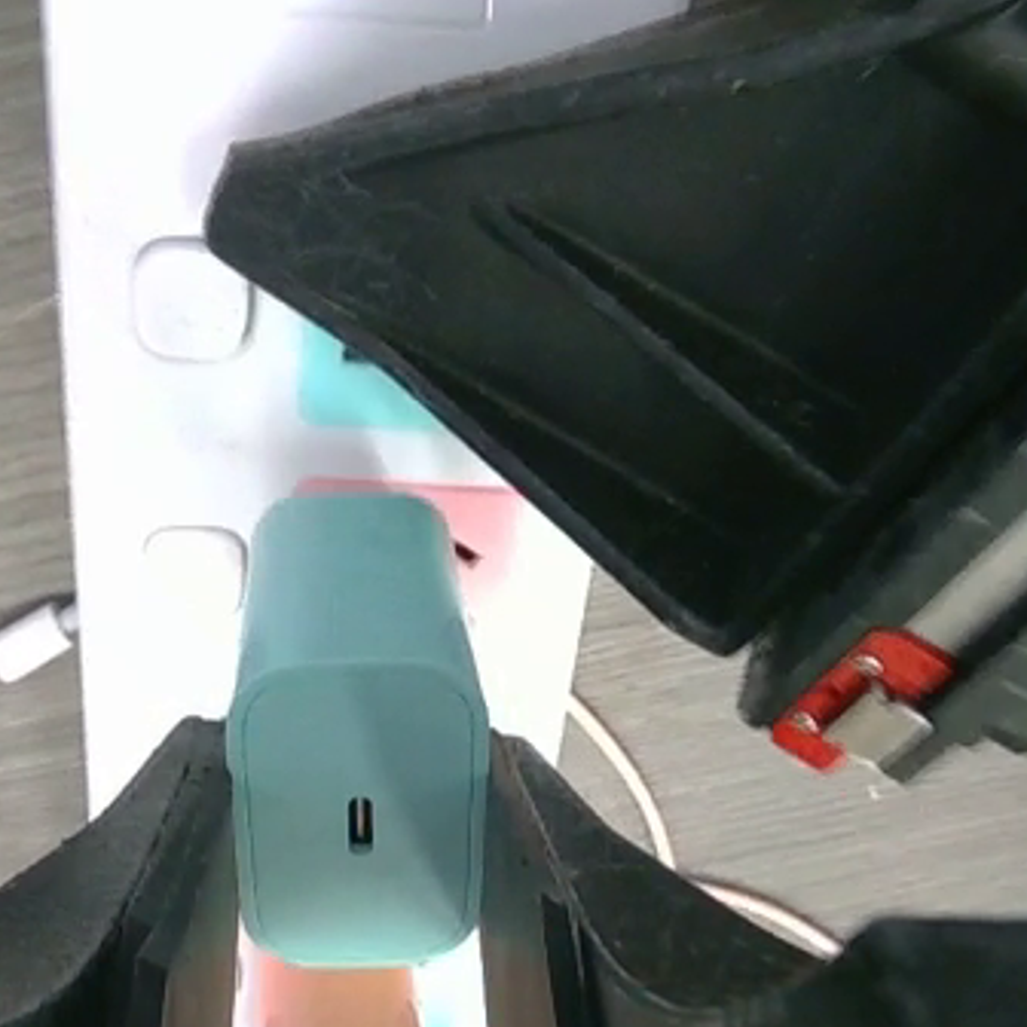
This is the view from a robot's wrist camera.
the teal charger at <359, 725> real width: 2.7 centimeters.
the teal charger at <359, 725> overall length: 5.8 centimeters.
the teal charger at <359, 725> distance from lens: 12.3 centimeters.
